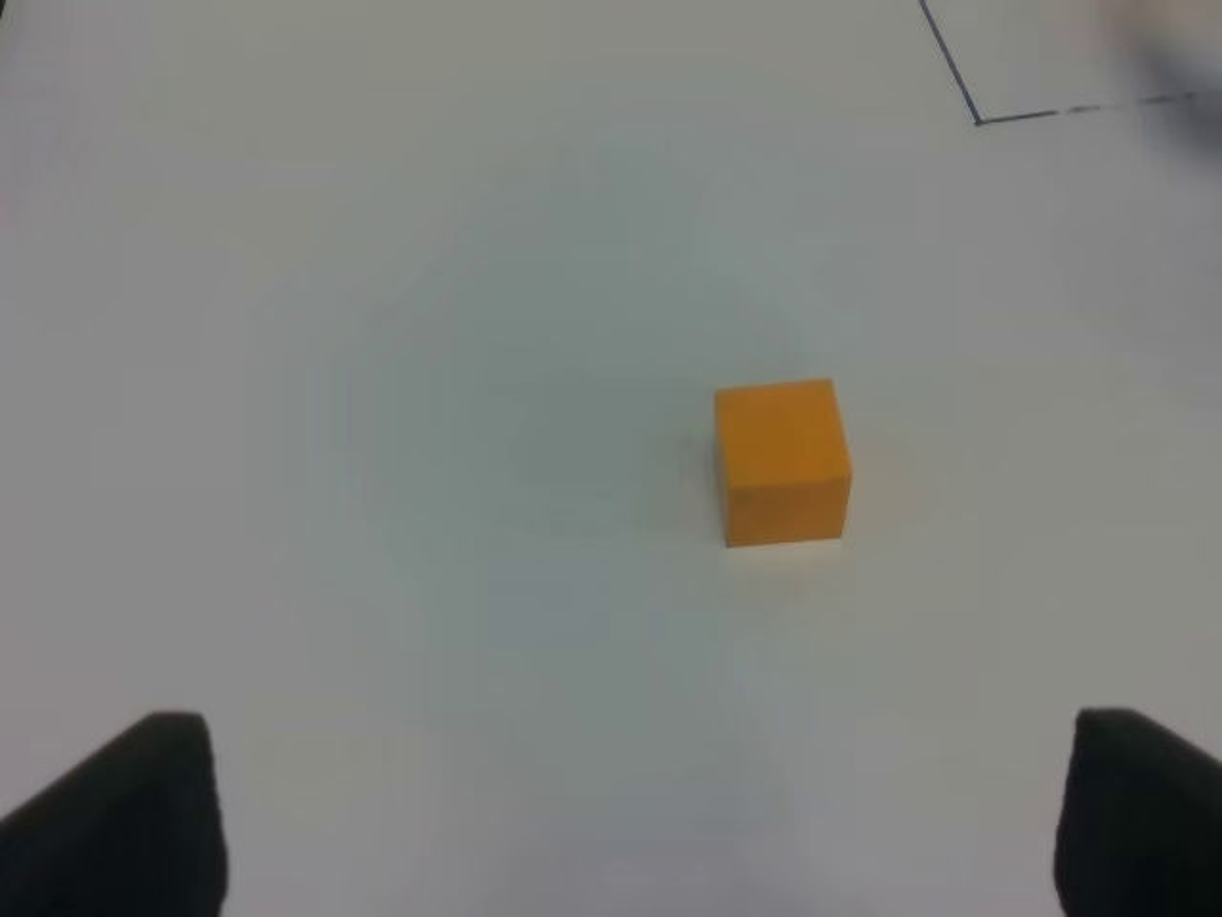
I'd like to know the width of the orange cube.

about 41 mm

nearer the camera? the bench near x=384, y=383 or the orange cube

the orange cube

